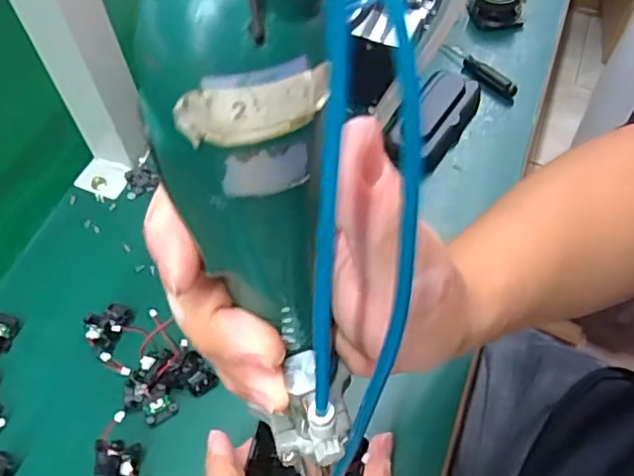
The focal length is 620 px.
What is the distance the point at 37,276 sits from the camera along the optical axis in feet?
1.519

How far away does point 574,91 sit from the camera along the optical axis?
145.5 cm

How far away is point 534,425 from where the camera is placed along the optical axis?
1.745ft

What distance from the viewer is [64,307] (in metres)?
0.457

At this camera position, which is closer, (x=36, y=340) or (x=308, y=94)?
(x=308, y=94)

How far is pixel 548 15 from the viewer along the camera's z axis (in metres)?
0.614

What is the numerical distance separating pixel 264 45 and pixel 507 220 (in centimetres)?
21.0

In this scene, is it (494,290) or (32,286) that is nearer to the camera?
(494,290)

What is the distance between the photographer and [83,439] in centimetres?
42.5

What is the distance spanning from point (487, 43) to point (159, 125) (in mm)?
520

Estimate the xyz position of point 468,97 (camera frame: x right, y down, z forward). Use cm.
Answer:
(13.4, -12.4, 53.3)

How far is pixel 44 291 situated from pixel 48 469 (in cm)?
12.2

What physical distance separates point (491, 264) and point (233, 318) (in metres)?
0.126

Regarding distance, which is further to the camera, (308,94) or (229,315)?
(229,315)

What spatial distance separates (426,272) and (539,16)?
51.9 cm

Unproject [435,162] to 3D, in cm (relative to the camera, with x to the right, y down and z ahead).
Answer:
(10.3, -6.5, 52.2)

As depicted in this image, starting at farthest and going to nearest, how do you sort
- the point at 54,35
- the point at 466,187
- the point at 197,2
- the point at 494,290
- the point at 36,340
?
the point at 466,187 → the point at 36,340 → the point at 54,35 → the point at 494,290 → the point at 197,2

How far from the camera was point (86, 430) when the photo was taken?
428 millimetres

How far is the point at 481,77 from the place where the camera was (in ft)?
1.832

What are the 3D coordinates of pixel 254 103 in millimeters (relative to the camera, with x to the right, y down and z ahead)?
(-13, -30, 137)

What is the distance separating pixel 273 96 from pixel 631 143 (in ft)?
0.946

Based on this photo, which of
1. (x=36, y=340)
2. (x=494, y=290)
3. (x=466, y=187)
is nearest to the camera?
(x=494, y=290)

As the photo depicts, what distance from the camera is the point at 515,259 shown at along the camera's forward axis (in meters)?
0.277
